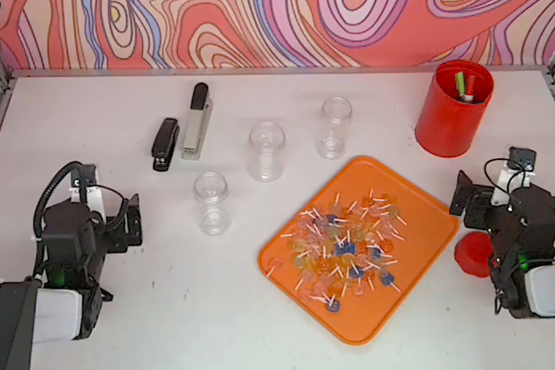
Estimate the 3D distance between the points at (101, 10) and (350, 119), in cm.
53.4
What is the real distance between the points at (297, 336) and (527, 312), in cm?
32.6
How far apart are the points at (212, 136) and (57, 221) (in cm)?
44.1
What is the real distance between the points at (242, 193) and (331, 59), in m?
0.374
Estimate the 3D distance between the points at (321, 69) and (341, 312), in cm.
54.5
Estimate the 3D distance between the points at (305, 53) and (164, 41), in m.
0.296
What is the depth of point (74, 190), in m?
0.804
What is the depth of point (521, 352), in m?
0.861
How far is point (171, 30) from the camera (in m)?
1.192
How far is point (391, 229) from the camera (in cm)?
98.2
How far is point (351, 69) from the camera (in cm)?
126.1
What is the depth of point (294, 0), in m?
1.148
